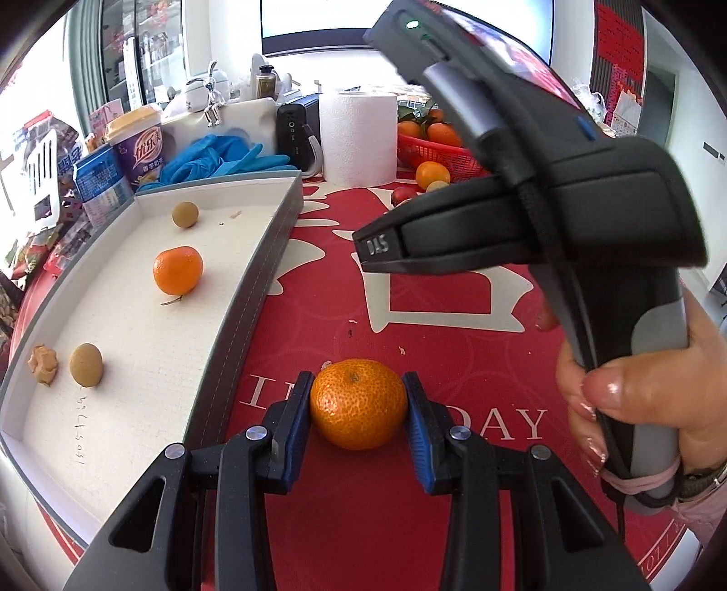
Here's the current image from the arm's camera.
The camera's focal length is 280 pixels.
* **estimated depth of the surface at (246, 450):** 0.067 meters
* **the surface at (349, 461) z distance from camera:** 0.106 meters
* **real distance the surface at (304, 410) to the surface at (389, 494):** 0.051 meters
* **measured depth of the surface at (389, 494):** 0.096 meters
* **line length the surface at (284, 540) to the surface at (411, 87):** 1.947 meters
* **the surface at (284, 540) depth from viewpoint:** 0.081 meters
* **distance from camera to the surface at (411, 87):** 1.305 meters
